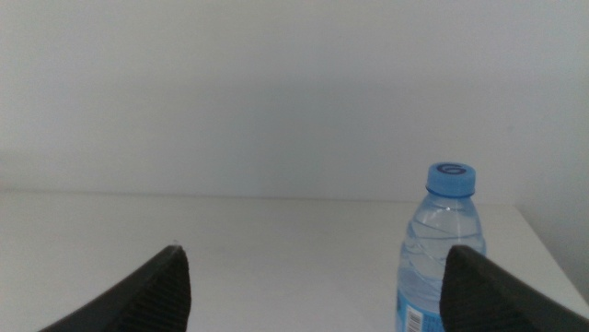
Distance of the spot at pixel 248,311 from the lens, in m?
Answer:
approximately 0.409 m
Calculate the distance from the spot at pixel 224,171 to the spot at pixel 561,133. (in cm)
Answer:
approximately 47.5 cm
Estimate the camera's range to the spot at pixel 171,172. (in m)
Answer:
approximately 0.659 m
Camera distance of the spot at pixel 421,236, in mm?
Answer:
approximately 309 mm
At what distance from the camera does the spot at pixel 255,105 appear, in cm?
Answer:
approximately 59.6 cm
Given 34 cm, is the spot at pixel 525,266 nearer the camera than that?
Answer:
nope
